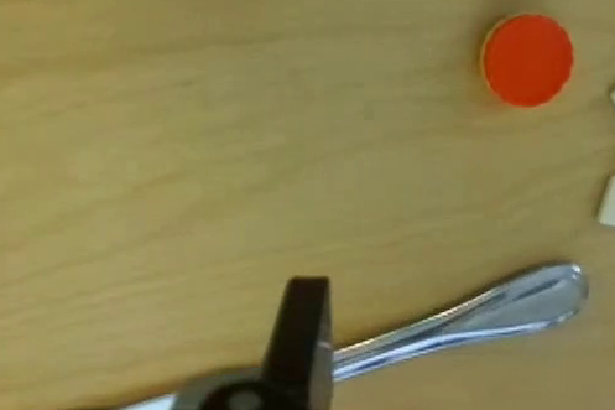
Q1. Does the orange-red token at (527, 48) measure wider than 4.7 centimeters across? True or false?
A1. false

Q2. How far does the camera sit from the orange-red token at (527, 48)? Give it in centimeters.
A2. 31.4

